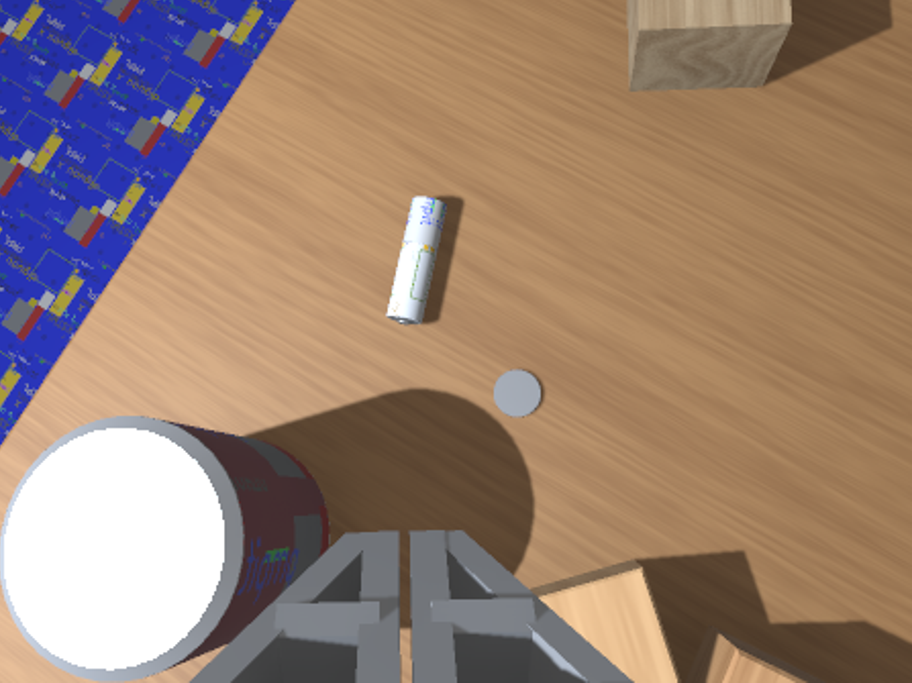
Of the block at pixel (615, 618) and the can at pixel (154, 543), the one closer to the gripper's fingertips is the can.
The horizontal offset in the image from the tool tip to the coin at pixel (517, 392) is 4.5cm to the right.
The gap between the jaw tips and the battery at pixel (417, 259) is about 29.0cm.
Relative to my fingers, point (441, 45) is on my right.
Aligning the TCP with point (662, 168) requires a shift to the right.
Horizontally, point (219, 343) is offset from the gripper to the left.
